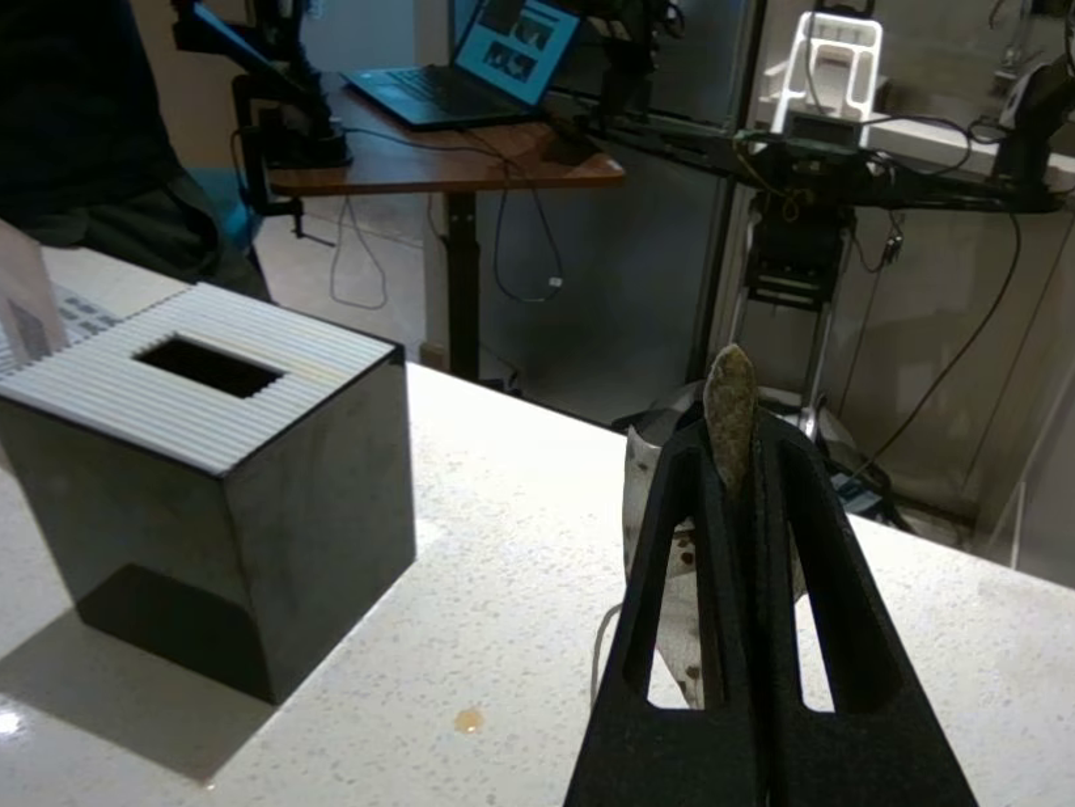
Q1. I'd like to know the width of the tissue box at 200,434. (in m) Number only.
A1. 0.193

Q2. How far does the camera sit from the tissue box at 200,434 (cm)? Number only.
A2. 37.0

